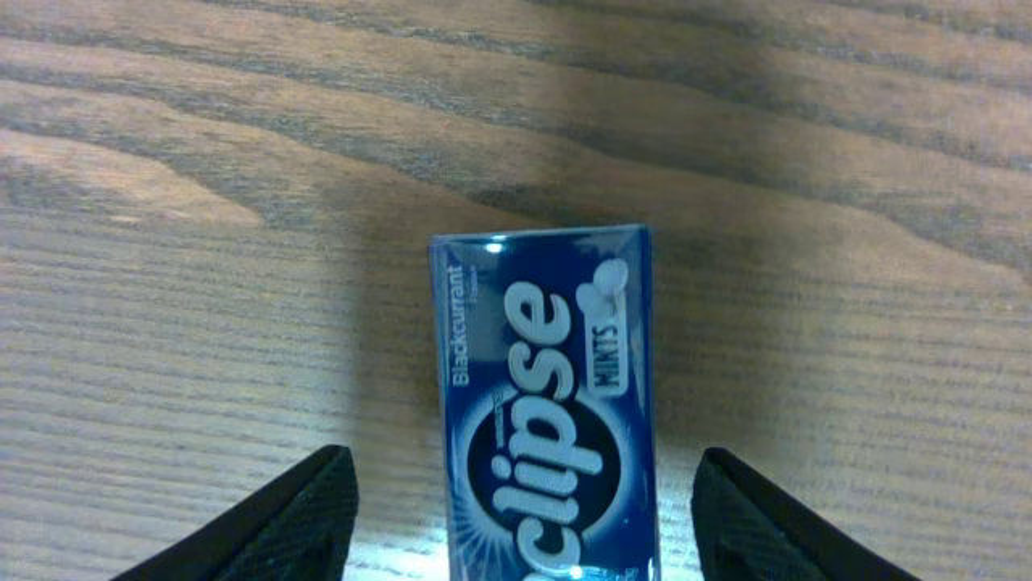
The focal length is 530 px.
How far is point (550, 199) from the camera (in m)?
0.111
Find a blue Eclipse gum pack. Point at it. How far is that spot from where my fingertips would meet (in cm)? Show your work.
Where the fingertips would meet: pixel (514, 476), depth ≈ 9.5 cm
Blue Eclipse gum pack: pixel (542, 292), depth ≈ 8.7 cm
Ahead = object depth − fingertip depth = 8.7 − 9.5 = -0.8 cm
Right of the fingertips ≈ 0.5 cm
Down from the fingertips ≈ -3.3 cm
Straight-line distance = √(ahead² + right² + down²) = √((-0.8)² + 0.5² + (-3.3)²) = 3.4 cm
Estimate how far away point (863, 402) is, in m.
0.109
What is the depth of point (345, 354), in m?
0.115
